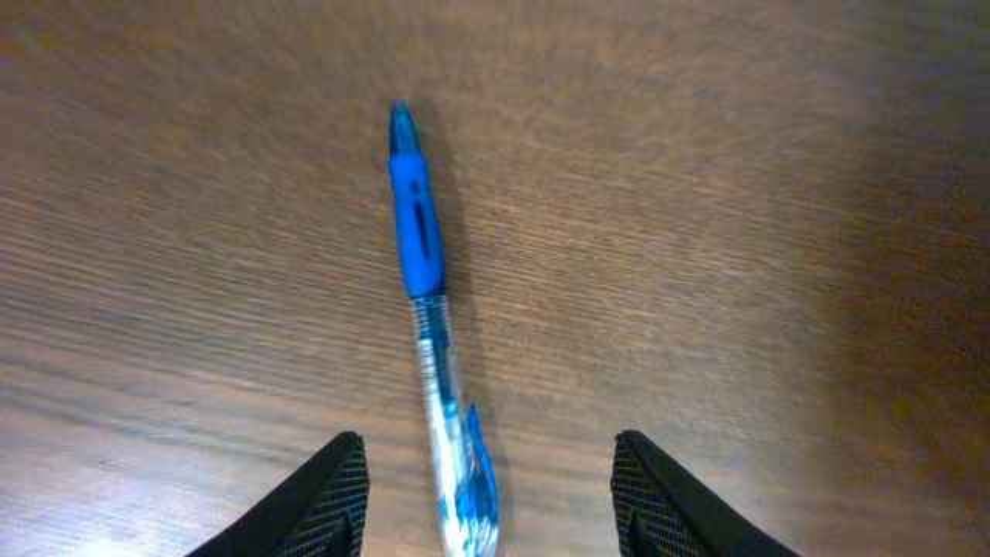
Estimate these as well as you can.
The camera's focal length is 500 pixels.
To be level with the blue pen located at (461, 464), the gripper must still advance 3.1 cm.
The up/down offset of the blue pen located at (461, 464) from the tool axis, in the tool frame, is 3.4 cm down.
